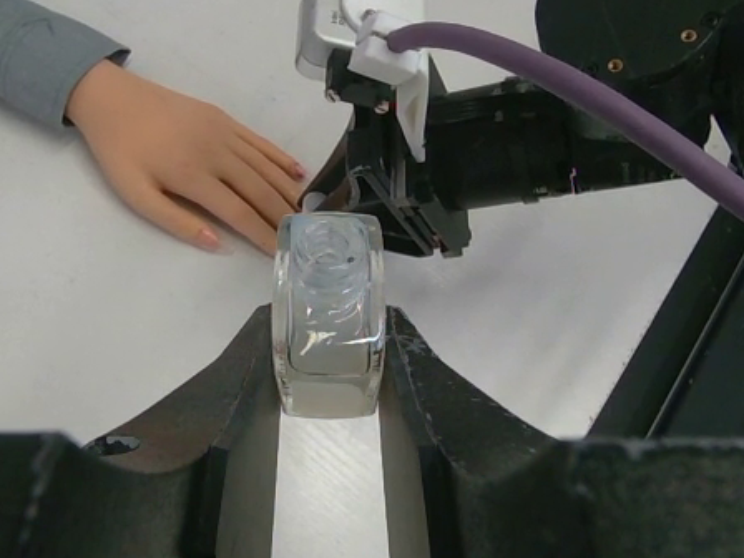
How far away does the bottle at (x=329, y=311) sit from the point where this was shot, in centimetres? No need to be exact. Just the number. 12
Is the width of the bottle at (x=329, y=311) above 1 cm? Yes.
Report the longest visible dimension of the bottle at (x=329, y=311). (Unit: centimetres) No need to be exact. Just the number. 4
